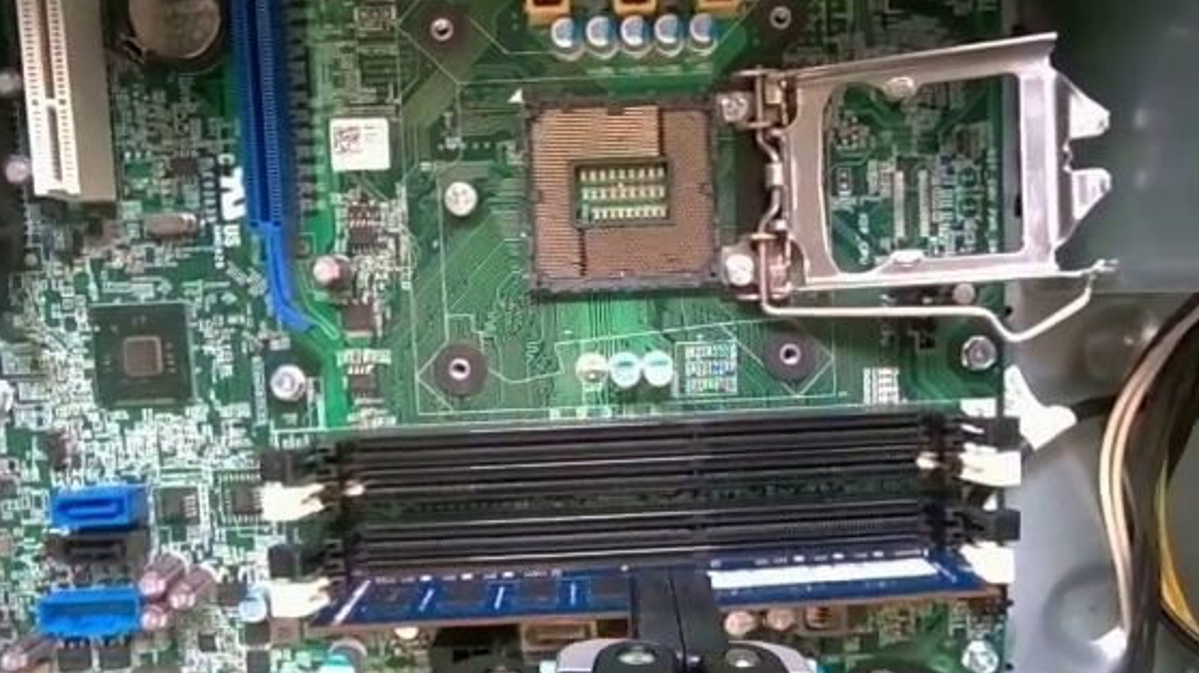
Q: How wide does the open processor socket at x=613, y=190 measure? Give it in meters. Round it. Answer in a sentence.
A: The open processor socket at x=613, y=190 measures 0.04m across.
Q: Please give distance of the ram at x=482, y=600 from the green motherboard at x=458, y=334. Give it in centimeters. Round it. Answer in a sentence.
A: The ram at x=482, y=600 and the green motherboard at x=458, y=334 are 6cm apart.
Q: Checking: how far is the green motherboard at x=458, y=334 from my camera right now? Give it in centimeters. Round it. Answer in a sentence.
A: The distance from the camera to the green motherboard at x=458, y=334 is 19cm.
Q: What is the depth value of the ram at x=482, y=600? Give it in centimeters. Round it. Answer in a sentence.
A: The range from the camera to the ram at x=482, y=600 is 17cm.
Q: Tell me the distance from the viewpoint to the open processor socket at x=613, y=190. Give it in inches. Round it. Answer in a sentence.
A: The camera sees the open processor socket at x=613, y=190 at a depth of 7in.
